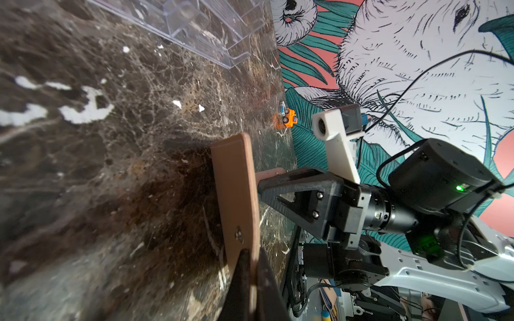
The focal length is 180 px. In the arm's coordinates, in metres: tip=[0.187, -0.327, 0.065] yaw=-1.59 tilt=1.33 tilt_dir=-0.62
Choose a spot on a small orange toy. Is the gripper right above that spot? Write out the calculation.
Small orange toy: at (290, 119)
Going straight down, the gripper lands at: (179, 256)
Offset right in the picture ≈ 0.302 m
Offset up in the picture ≈ 0.299 m
Picture right, in the arm's axes = (cos(yaw), sin(yaw)) = (cos(-1.59), sin(-1.59)) = (-0.019, -1.000)
Picture up, in the arm's axes = (-sin(yaw), cos(yaw)) = (1.000, -0.019)
Move = offset right × picture right + offset up × picture up = 0.302 × (-0.019, -1.000) + 0.299 × (1.000, -0.019) = (0.293, -0.308) m
New position = tip + move = (0.187, -0.327) + (0.293, -0.308) = (0.480, -0.635) m
Distance to move = √(0.293² + (-0.308)²) = 0.425 m
Lined up (within 0.02 m)? 0.425 ≥ 0.02, so no
